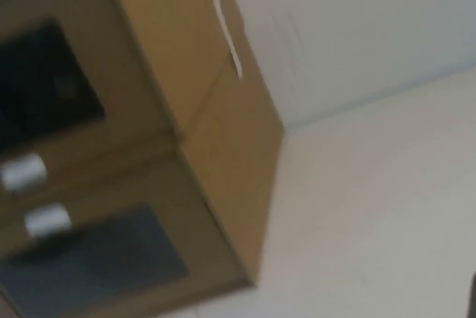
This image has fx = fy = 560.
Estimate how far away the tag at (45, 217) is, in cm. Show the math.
Real size ≈ 2.3 cm
Opposite edges: (43, 208), (51, 234)
Size in pixels = √((51 - 43)² + (234 - 208)²) = 27 px
Depth = focal length × real size / size in pixels = 560 × 2.3 / 27 = 47.7 cm
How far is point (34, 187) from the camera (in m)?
0.440
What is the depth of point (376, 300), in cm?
41.3
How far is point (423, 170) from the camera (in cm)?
54.2
